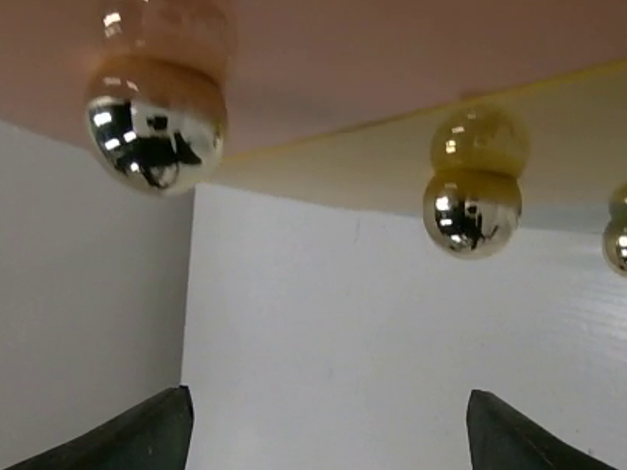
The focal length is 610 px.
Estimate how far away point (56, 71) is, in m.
0.10
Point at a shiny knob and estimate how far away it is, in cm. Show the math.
Pixel: (156, 115)
Opposite edges: (85, 115), (223, 140)
Size in pixels = sqrt((223 - 85)^2 + (140 - 115)^2) = 140 px
Physical size: about 2.2 cm
Depth = focal length * physical size / size in pixels = 610 * 2.2 / 140 = 9.6 cm
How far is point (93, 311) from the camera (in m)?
0.67
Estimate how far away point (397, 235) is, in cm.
37.5
